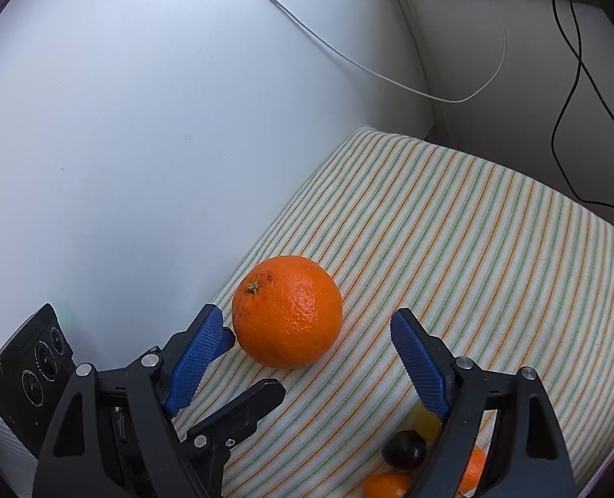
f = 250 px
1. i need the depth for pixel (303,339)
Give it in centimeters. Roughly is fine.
13 cm
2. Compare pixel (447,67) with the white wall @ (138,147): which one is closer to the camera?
The white wall @ (138,147)
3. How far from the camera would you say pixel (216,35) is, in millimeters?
130 mm
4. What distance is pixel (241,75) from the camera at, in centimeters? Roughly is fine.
16 cm
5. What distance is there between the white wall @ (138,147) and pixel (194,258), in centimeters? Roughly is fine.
11 cm
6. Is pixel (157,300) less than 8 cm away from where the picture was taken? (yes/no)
No
